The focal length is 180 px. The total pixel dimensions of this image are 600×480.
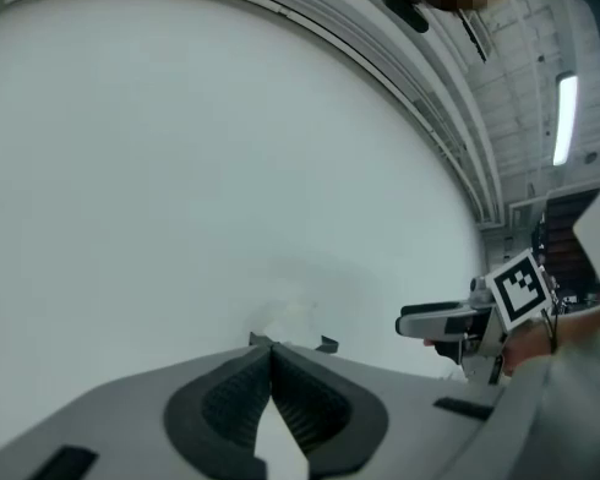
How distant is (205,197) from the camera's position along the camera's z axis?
0.336m

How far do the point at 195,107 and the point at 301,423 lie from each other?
1.850 feet

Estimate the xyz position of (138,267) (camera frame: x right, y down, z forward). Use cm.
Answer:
(-27.6, 4.3, 24.4)

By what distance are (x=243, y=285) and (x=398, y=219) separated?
69.1 centimetres

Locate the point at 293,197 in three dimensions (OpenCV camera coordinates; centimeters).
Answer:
(-1.5, -10.6, 46.0)

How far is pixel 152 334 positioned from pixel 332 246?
1.512 ft

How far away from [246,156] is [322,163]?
0.786 ft

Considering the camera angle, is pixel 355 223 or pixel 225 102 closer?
pixel 225 102

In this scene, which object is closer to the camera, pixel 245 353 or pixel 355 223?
pixel 245 353

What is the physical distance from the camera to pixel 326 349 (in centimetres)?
34.5

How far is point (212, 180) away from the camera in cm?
35.1

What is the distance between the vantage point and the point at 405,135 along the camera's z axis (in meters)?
1.101

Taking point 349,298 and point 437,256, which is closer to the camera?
point 349,298

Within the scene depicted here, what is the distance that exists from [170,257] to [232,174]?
0.219 meters

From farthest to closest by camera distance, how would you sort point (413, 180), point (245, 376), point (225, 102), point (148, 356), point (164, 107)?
point (413, 180) > point (225, 102) > point (164, 107) > point (148, 356) > point (245, 376)

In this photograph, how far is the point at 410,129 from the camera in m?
1.221

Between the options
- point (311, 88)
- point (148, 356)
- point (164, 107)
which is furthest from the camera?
point (311, 88)

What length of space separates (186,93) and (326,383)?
1.925 ft

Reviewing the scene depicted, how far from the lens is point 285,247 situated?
421mm

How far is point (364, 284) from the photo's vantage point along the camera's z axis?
558 mm

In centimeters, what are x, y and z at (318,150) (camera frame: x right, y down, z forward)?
(6.3, -27.7, 55.3)

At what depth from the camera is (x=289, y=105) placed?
52.8 cm

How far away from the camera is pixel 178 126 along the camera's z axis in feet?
1.063
